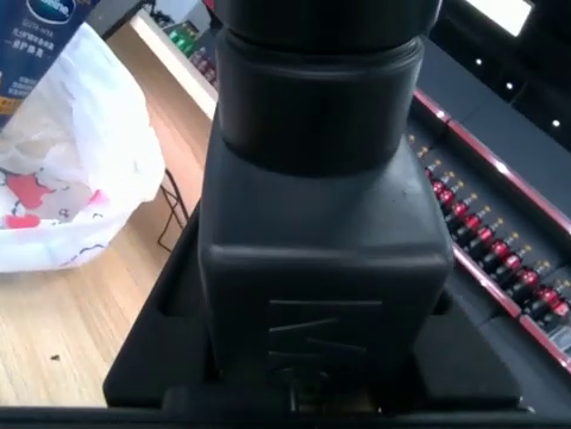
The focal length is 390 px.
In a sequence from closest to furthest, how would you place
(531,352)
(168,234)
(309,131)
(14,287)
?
(309,131) < (14,287) < (168,234) < (531,352)

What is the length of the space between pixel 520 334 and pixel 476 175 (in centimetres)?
74.0

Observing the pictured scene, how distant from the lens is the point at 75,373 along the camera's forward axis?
0.272 meters

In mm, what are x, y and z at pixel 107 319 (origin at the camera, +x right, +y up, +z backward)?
(-159, -94, -336)

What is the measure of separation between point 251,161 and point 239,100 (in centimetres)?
1.0

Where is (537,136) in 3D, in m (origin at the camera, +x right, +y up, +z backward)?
(1.200, 0.373, -1.925)

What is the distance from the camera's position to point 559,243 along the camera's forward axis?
1783mm

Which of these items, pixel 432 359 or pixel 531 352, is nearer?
pixel 432 359

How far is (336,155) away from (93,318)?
328 mm

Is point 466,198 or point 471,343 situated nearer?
point 471,343

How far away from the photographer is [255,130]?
62 millimetres

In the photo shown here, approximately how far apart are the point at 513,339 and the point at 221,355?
2047 mm

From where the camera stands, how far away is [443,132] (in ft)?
6.373

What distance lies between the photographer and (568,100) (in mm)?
3293

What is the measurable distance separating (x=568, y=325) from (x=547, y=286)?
170mm

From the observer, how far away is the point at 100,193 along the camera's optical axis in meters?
0.365

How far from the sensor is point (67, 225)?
0.276 m

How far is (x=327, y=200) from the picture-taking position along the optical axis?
0.062 metres

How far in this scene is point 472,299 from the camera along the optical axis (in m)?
1.830

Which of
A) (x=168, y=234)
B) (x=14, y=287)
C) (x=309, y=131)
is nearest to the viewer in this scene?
(x=309, y=131)

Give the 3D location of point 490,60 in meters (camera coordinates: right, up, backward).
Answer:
(1.775, 1.340, -3.470)

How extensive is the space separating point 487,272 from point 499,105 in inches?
33.69

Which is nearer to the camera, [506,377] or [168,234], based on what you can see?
[506,377]
